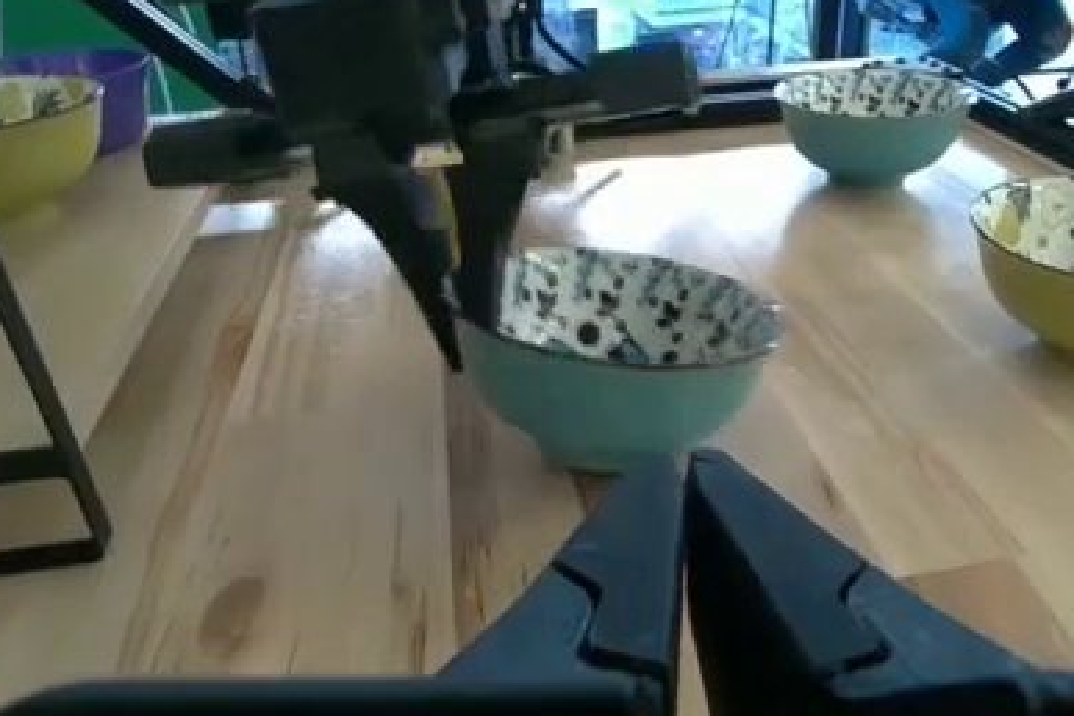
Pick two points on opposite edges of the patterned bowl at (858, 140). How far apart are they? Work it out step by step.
Actual size: about 10.1 cm
Opposite edges: (786, 124), (961, 124)
Size in pixels = 961 - 786 = 175 px
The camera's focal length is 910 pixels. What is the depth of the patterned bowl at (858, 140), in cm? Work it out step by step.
Depth = focal length * actual size / size in pixels = 910 * 10.1 / 175 = 52.5 cm
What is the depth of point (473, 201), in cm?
30.0
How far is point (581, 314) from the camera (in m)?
0.36
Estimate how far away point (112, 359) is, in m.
0.32
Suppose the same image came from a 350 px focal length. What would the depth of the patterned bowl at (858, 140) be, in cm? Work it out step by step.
Depth = focal length * actual size / size in pixels = 350 * 10.1 / 175 = 20.2 cm
